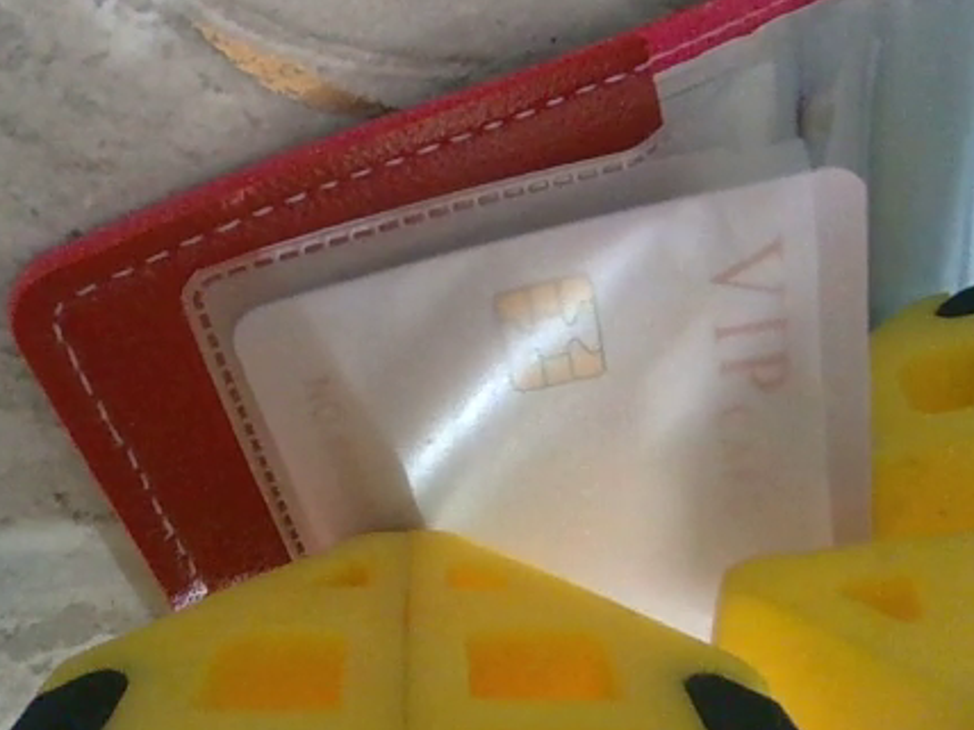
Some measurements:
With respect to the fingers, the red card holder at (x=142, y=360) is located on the left.
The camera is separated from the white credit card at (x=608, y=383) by 8 centimeters.
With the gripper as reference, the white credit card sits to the right.
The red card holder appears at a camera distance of 7 centimeters.
